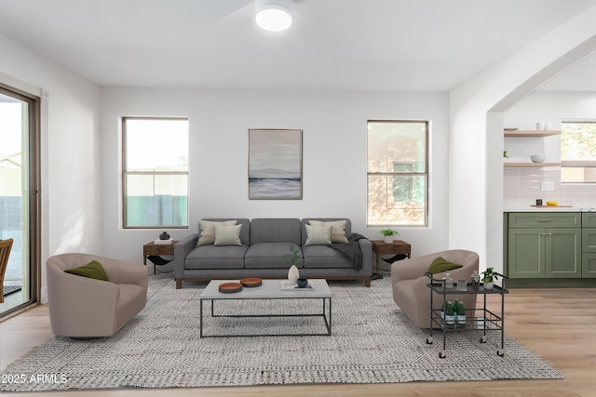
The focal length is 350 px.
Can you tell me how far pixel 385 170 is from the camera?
235 inches

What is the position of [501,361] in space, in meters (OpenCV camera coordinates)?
(1.56, 1.25, 2.72)

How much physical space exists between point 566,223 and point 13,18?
6717 mm

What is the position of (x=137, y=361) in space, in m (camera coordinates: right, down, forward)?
(-1.23, 1.25, 2.71)

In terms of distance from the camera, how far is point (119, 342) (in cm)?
304

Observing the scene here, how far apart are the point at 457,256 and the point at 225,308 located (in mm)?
2508

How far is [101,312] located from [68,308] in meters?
0.28

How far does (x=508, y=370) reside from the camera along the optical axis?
258 centimetres

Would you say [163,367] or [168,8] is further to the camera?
[168,8]

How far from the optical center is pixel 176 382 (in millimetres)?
2424

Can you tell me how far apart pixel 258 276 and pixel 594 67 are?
502 cm

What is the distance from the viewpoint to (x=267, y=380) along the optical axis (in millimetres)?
2447

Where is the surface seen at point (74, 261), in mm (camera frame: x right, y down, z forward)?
(-2143, 606, 3391)

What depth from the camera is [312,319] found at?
358cm

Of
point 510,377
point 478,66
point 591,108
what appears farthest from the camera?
point 591,108

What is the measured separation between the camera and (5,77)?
3.61 metres

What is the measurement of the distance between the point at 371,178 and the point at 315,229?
1.42 m

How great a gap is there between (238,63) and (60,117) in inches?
93.4

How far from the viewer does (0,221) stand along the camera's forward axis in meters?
3.68

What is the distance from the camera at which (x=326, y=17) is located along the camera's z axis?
327cm

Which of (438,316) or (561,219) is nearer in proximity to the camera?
(438,316)

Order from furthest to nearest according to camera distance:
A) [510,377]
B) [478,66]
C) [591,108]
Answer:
[591,108] > [478,66] > [510,377]

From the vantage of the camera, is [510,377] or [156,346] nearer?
[510,377]
